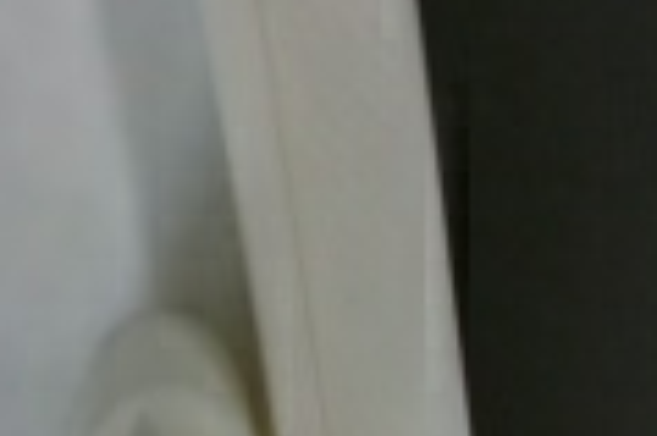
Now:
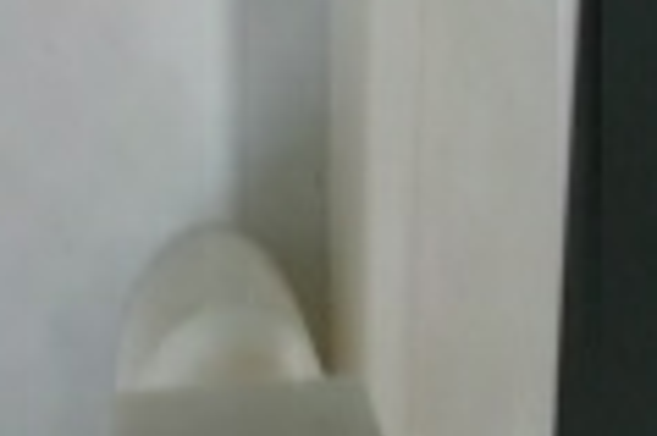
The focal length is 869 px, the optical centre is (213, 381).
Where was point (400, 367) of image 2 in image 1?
[302, 388]
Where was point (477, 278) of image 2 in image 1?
[363, 280]
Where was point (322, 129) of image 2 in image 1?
[225, 185]
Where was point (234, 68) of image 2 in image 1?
[135, 163]
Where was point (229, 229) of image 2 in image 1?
[149, 313]
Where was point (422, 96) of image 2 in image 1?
[284, 137]
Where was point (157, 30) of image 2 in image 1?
[59, 157]
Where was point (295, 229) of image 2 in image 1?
[213, 285]
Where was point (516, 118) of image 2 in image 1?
[376, 121]
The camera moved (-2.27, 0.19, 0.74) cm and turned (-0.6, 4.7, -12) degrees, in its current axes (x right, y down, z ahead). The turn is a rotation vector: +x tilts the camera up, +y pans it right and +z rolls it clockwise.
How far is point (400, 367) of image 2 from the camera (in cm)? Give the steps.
In image 1: (302, 388)
Lens distortion: small
With the camera's turn undone = (302, 388) rotated by (0.6, -4.7, 12) degrees = (228, 390)
Shift in x = 228 - 400 = -172 px
Pixels from centre = 228 - 213 = 15 px
Depth = (focal length * move right - pixels from centre * move ahead) / shift = (869 * (-2.27) - 15 * 0.74) / (-172) = (-1972.63 - 11.1) / (-172) = -1983.73 / (-172) = 11.5 cm
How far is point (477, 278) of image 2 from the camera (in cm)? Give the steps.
In image 1: (363, 280)
Lens distortion: small, but non-square pixels can throw off triangulation
Depth by eye ~ 11.6 cm
